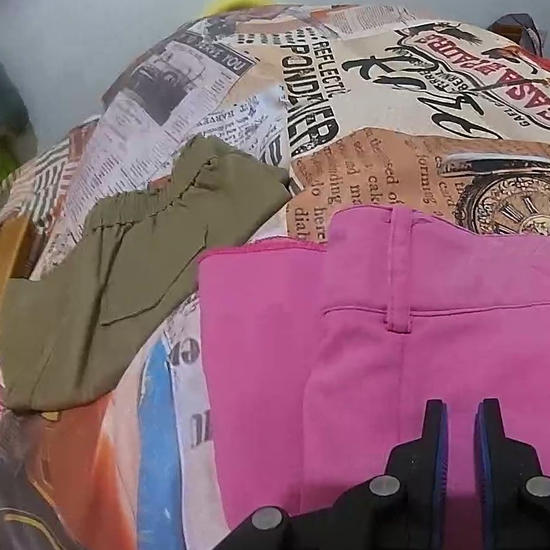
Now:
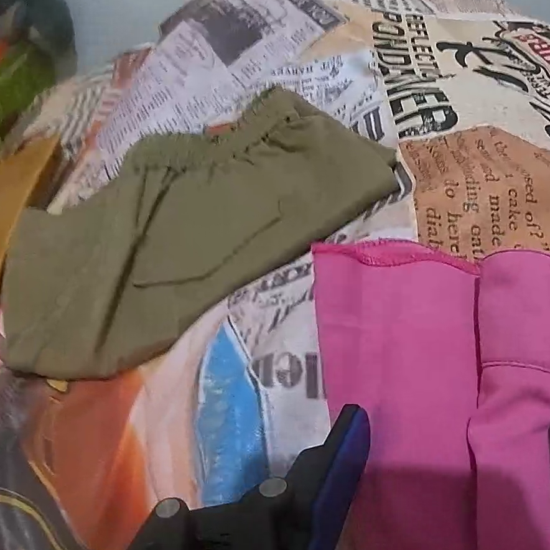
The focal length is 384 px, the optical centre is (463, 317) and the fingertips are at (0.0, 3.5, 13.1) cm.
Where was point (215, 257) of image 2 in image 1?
[161, 289]
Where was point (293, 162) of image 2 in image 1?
[214, 198]
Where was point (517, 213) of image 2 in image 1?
[380, 195]
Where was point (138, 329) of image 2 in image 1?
[107, 359]
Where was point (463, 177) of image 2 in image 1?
[328, 176]
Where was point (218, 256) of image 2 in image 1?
[163, 288]
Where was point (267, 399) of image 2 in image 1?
[175, 374]
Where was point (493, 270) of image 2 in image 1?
[329, 236]
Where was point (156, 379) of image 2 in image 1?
[118, 392]
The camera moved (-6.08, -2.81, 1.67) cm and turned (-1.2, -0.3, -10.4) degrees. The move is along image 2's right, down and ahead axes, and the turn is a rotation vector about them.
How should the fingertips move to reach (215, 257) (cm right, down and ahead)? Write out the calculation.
Match in image 1: (161, 289)
Lens distortion: too large to triangulate
Depth ≈ 20.1 cm
Right of the camera ≈ -15.5 cm
Down from the camera ≈ -3.7 cm
From the fingertips = (right, down, depth) - fingertips = (-15.5, -3.7, 20.1) - (0.0, 3.5, 13.1) = (-15.5, -7.2, 7.0) cm
Is that point where the fingertips would close? no
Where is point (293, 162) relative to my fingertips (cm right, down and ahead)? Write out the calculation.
Match in image 1: (214, 198)
Lens distortion: too large to triangulate
Depth ≈ 24.3 cm
Right of the camera ≈ -12.3 cm
Down from the camera ≈ -11.3 cm
From the fingertips = (right, down, depth) - fingertips = (-12.3, -11.3, 24.3) - (0.0, 3.5, 13.1) = (-12.3, -14.8, 11.2) cm
Is that point where the fingertips would close? no
